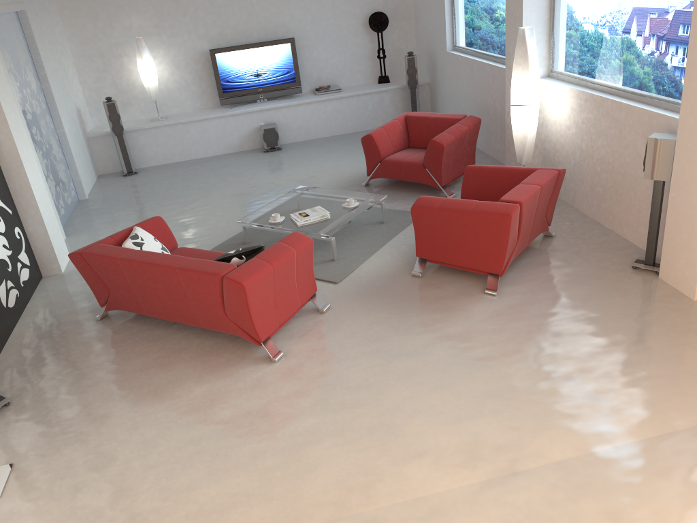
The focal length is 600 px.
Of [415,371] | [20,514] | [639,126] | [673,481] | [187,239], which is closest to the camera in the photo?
[673,481]

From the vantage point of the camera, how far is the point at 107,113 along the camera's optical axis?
29.0ft

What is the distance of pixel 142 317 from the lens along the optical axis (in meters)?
5.23

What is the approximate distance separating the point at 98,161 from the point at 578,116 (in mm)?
7106

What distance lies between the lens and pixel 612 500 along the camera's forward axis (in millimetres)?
3001

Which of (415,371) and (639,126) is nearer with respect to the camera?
(415,371)

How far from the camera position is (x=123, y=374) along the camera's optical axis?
448 cm

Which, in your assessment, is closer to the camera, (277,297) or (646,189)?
(277,297)

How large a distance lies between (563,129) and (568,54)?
0.74 meters

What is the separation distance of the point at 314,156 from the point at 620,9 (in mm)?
4872

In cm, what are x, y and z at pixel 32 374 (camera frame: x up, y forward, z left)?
(-87, 461, 242)

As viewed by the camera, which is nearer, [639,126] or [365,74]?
[639,126]

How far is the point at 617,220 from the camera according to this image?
5597 millimetres

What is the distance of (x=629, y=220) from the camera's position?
540cm

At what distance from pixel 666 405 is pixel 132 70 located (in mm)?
8880

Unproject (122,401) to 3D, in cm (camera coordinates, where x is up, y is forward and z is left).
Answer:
(-97, 419, 157)

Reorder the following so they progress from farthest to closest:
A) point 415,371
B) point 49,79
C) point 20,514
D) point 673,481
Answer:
point 49,79, point 415,371, point 20,514, point 673,481

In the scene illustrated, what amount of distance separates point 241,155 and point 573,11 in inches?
214

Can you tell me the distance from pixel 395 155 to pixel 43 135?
436cm

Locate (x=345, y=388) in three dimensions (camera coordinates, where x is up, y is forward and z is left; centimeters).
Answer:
(-85, 404, 2)

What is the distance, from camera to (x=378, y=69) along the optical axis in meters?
10.4

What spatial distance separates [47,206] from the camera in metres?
6.19

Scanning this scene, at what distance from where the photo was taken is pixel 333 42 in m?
10.0
